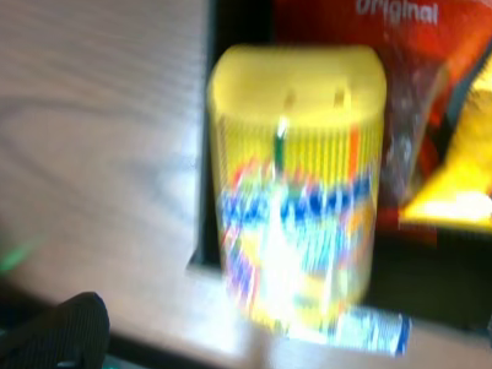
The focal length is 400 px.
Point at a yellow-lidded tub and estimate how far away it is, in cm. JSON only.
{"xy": [297, 97], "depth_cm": 10.8}
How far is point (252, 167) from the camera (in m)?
0.116
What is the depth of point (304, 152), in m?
0.112
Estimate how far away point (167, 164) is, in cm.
24.4
